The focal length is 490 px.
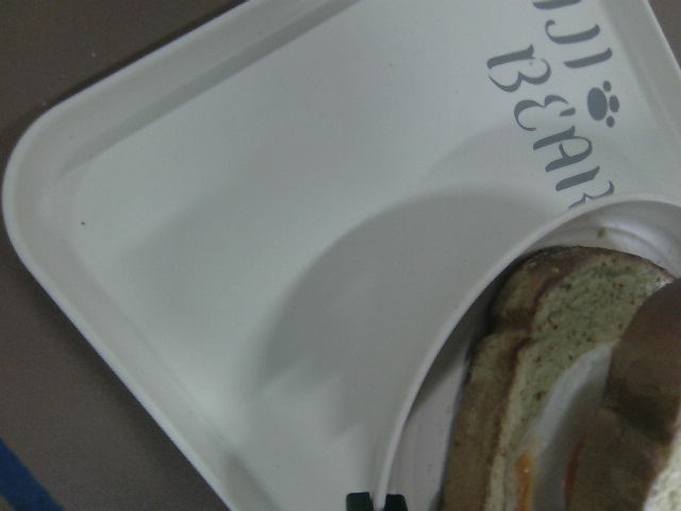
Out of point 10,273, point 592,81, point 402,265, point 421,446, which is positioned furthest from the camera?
point 592,81

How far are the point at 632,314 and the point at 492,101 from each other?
102 millimetres

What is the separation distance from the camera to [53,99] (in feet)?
0.51

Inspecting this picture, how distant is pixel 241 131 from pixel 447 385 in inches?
4.58

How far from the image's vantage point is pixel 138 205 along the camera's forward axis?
0.536 ft

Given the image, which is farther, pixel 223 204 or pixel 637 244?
pixel 637 244

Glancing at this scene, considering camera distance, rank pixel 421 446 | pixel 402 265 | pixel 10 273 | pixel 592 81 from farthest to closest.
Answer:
pixel 592 81
pixel 402 265
pixel 421 446
pixel 10 273

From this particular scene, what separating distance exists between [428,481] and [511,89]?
162 millimetres

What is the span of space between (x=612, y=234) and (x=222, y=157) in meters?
0.15

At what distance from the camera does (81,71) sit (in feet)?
0.52

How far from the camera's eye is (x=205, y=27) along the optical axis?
16.7 centimetres

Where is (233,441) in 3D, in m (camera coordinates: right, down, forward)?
(-0.038, 0.064, 0.173)

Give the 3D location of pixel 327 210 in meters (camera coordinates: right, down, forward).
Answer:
(-0.005, -0.018, 0.185)

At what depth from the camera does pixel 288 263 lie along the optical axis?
0.18 metres

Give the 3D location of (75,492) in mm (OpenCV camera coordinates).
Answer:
(-84, 74, 156)

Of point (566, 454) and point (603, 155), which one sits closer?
point (566, 454)

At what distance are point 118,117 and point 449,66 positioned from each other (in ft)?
0.42

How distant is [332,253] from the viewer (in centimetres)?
18.6

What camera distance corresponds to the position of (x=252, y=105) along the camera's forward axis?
0.18 m

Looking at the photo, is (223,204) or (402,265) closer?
(223,204)

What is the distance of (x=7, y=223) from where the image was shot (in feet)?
0.49

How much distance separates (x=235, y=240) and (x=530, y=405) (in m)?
0.11

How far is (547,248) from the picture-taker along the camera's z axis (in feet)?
0.59
